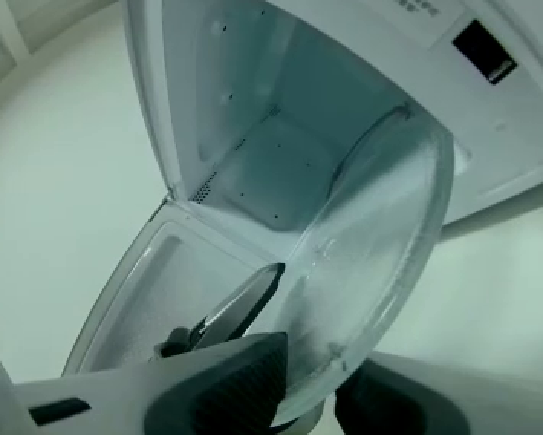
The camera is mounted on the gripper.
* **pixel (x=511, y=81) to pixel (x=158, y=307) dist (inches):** 14.5
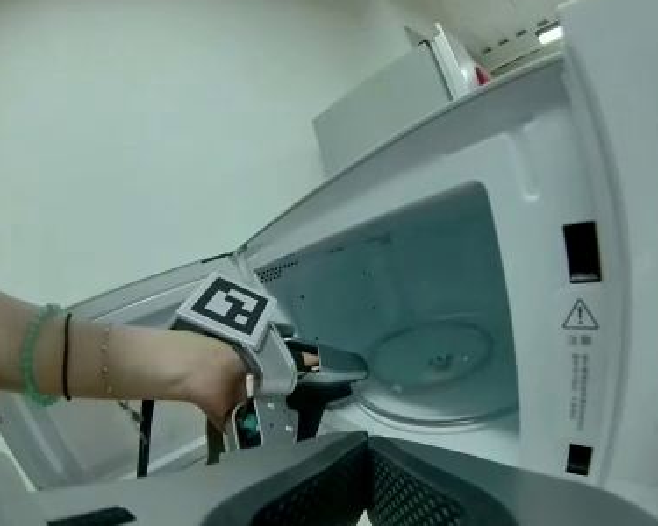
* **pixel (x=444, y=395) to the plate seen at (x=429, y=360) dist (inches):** 2.9
